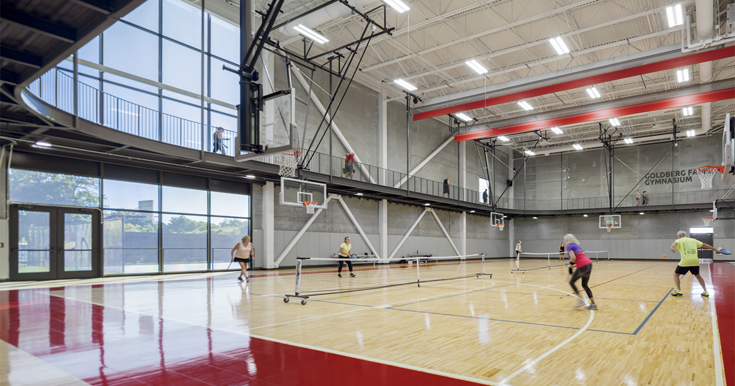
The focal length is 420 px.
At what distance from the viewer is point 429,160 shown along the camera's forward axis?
35000 mm

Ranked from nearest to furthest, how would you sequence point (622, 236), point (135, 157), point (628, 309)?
point (628, 309) < point (135, 157) < point (622, 236)

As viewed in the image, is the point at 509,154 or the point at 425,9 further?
the point at 509,154

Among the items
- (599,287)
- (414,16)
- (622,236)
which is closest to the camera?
(599,287)

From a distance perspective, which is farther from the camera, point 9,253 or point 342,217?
point 342,217

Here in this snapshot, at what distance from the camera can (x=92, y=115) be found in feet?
54.3

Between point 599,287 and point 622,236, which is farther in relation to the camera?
point 622,236

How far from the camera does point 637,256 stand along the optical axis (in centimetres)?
4091

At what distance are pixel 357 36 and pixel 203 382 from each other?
21.5 meters

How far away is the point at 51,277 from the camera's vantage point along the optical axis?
16.4 m

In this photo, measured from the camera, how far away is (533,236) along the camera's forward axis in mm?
47156

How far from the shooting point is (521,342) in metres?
6.11

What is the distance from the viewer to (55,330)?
7004mm

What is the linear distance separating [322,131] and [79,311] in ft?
59.9

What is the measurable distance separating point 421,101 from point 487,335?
2422cm

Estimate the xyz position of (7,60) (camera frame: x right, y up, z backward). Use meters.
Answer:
(-6.30, 2.32, -7.27)

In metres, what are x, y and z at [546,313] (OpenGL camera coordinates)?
(3.72, -2.52, -8.66)

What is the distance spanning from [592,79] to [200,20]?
2074 cm

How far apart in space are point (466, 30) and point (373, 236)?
1467 centimetres

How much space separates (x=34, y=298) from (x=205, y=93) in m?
12.4

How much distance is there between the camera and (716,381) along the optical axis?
4.46 m

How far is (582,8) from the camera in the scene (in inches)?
782

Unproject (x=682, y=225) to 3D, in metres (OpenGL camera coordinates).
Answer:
(30.19, -3.09, -39.78)
